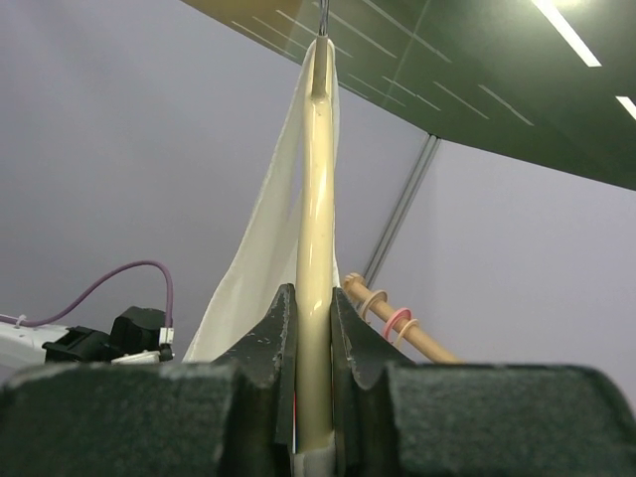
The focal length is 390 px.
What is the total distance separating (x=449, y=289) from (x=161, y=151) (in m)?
0.740

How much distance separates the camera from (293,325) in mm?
105

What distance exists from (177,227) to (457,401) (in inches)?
36.10

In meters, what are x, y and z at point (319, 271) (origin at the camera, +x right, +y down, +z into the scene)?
(-0.001, 0.009, 0.127)

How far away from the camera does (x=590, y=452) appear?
0.097ft

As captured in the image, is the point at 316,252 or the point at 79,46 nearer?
the point at 316,252

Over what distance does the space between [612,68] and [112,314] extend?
10.560ft

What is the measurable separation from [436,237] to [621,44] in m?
2.371

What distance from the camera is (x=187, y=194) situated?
2.857 ft

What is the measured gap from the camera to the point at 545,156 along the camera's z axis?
3674mm

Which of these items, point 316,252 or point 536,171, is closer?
point 316,252

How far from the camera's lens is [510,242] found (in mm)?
866

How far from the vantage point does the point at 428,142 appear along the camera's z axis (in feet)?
3.706

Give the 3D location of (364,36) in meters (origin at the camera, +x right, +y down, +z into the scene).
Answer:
(0.321, -1.567, 2.933)

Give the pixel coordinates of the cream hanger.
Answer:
(313, 298)

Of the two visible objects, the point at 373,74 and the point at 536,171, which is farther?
the point at 373,74

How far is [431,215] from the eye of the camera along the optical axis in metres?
1.072

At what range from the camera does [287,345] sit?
0.298 ft
